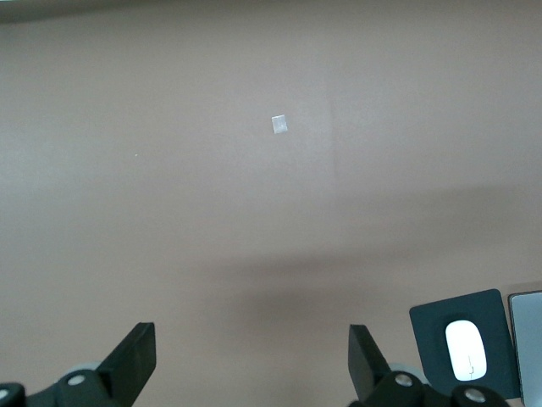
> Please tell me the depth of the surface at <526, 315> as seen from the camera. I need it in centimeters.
57.0 centimetres
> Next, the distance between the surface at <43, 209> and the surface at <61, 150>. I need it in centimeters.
12.4 centimetres
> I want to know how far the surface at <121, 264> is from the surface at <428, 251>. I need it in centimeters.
58.0 centimetres
